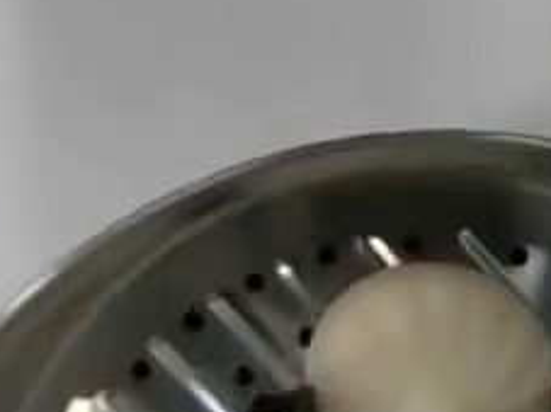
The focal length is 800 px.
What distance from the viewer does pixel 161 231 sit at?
0.20 m

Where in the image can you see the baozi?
(430,364)

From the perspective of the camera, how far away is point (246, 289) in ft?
0.85

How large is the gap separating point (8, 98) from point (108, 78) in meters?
0.05

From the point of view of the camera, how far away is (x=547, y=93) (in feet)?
1.32

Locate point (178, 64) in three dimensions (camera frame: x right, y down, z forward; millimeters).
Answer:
(-47, -71, 412)

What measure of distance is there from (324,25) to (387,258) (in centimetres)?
18.7

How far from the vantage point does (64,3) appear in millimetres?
415

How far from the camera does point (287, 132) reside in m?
0.41

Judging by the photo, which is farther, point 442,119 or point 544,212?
point 442,119

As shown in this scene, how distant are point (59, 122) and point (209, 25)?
3.49 inches

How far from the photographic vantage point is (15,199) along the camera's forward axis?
415 millimetres

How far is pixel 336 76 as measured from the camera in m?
0.41

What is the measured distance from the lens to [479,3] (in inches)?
15.96

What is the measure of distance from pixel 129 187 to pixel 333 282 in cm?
18.2

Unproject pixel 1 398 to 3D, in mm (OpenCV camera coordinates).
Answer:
(-74, 54, 233)
